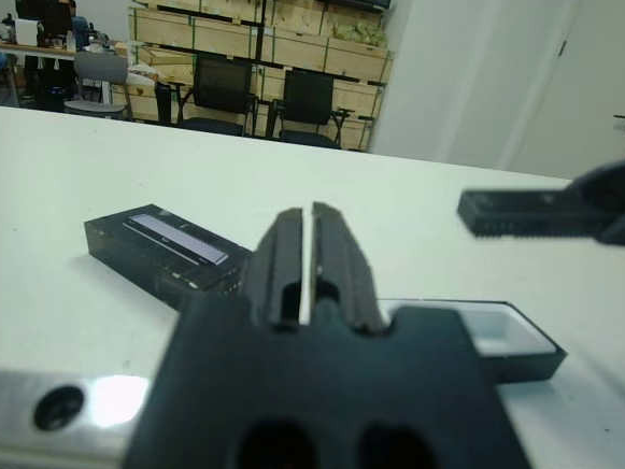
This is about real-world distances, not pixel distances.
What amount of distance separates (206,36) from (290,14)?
79.7cm

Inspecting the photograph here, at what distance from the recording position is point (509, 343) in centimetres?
20.0

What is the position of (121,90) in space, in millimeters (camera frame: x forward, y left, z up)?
(2398, 1459, 1095)

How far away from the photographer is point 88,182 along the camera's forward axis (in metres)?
0.351

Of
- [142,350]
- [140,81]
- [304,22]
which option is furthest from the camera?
[304,22]

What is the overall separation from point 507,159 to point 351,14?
2.052 metres

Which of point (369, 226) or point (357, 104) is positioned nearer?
point (369, 226)

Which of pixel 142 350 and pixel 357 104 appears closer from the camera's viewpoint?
pixel 142 350

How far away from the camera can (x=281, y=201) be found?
387mm

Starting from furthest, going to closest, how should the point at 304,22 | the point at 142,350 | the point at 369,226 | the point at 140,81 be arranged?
the point at 304,22 > the point at 140,81 > the point at 369,226 > the point at 142,350

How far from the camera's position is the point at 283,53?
118.94 inches

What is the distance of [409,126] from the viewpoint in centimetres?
316.4

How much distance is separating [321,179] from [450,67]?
10.063 ft

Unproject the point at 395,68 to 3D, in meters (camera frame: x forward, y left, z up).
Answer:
(2.956, -0.757, 1.522)

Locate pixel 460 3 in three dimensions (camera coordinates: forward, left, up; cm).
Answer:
(269.4, -124.1, 193.1)

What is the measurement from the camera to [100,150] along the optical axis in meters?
0.445

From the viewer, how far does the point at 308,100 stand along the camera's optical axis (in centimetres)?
291.6

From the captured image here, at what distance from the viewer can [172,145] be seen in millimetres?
513

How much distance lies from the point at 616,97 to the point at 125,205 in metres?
3.170

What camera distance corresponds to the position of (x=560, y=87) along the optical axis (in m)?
2.688

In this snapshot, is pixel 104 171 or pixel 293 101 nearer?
pixel 104 171

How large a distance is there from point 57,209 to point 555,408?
41.9 centimetres

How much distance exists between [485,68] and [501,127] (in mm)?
563
